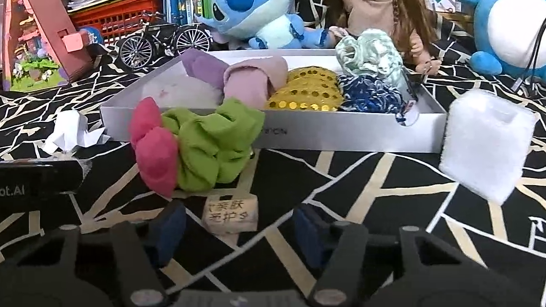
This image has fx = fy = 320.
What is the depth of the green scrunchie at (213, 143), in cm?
19.6
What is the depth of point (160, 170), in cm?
18.3
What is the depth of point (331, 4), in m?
0.54
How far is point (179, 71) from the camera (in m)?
0.45
